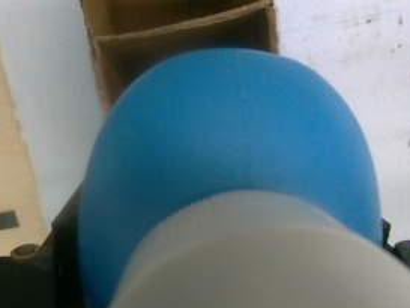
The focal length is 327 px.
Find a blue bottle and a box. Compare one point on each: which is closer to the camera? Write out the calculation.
Blue bottle: pixel (230, 135), depth ≈ 8.2 cm
Box: pixel (178, 30), depth ≈ 17.4 cm
Compare the depths: 8.2 < 17.4
Answer: blue bottle
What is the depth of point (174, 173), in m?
0.082
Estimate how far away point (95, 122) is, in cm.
34.9
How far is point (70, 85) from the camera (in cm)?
34.0
